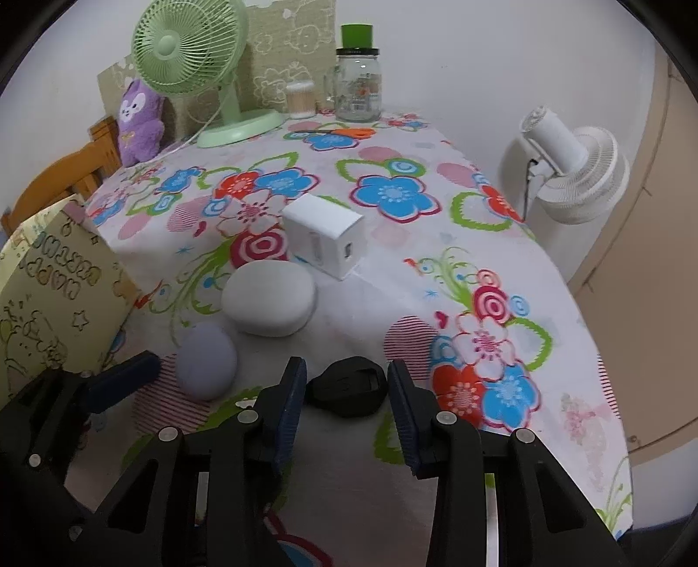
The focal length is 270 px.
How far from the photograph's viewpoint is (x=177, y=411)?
11.5 centimetres

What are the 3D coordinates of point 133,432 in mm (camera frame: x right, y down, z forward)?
(-123, 77, 104)

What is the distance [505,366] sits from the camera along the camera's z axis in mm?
126

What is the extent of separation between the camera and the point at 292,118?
43.0 centimetres

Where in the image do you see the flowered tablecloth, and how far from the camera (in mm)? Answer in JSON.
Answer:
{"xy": [393, 244], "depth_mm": 187}

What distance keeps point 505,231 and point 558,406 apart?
15.2 cm

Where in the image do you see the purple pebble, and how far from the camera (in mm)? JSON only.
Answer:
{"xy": [205, 367], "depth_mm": 123}

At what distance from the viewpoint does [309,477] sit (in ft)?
0.322

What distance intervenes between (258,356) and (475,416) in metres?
0.116

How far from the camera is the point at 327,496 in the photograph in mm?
93

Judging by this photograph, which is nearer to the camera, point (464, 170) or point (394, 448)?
point (394, 448)

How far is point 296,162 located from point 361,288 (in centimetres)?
20.5

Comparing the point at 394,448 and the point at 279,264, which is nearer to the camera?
the point at 394,448

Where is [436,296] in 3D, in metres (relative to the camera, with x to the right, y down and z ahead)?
(0.055, -0.001, 0.158)

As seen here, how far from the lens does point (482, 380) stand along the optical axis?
0.123 meters

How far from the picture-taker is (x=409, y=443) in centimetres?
7.6

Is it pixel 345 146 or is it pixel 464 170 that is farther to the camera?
pixel 345 146

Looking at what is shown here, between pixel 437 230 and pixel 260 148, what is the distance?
0.285 metres

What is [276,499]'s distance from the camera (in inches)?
3.59
